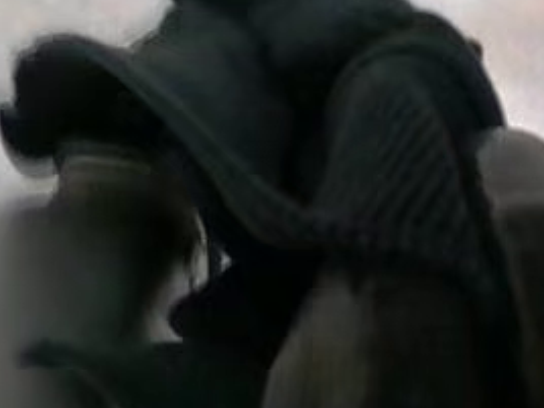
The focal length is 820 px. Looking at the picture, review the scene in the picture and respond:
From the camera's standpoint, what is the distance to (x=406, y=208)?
6.6cm

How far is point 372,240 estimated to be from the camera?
0.209 ft

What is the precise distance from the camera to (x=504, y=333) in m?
0.06

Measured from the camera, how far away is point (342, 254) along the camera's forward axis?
65mm
